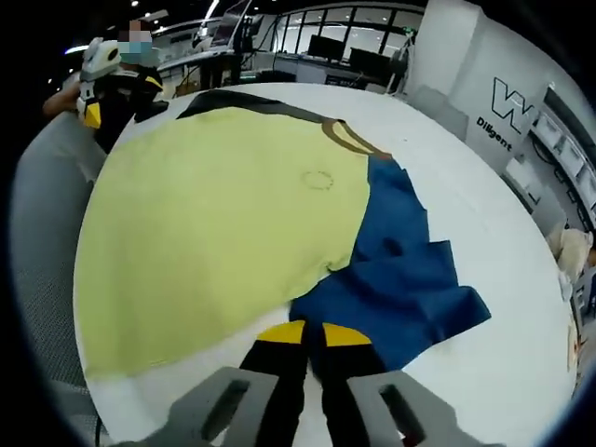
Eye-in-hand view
The distance from pixel [201, 323] to the blue sleeve at pixel [400, 279] is 5.8 in.
The image puts the blue sleeve at pixel [400, 279] at a depth of 5.4 in.
The camera sees pixel [201, 323] at a depth of 4.1 in.
Seen from the camera, pixel [237, 191] lies at a depth of 7.1 in.
In the real scene, pixel [237, 191] and pixel [215, 242] are separated by 2.4 in, point to point.
Looking through the camera, pixel [461, 195] is about 10.9 in away.
Taking depth into account, pixel [453, 361] and pixel [461, 195] are 11.5 in apart.
From where the picture was taken, pixel [251, 273] is about 5.3 in away.
